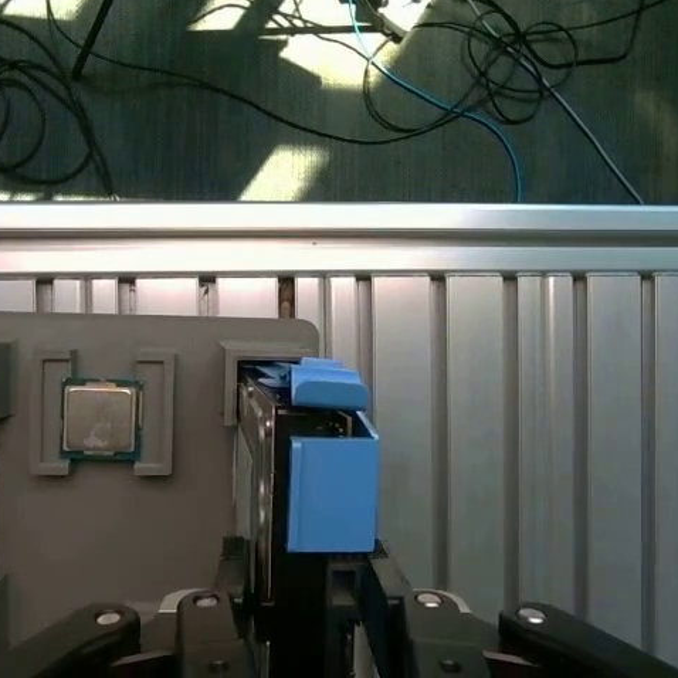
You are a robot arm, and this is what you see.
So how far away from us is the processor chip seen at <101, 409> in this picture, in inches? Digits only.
10.1

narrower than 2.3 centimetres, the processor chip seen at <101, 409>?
No

